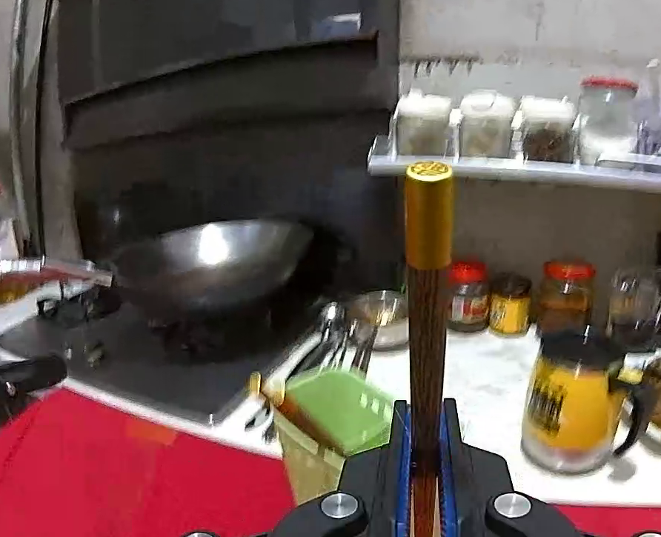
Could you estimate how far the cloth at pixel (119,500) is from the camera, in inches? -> Around 15.8 inches
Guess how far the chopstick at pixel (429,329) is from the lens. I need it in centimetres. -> Around 7.5 centimetres
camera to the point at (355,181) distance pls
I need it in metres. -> Around 0.804 metres
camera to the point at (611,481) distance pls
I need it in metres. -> Around 0.363 metres
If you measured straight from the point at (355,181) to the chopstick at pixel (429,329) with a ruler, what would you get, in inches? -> Around 29.4 inches
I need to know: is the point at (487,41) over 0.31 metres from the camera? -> Yes
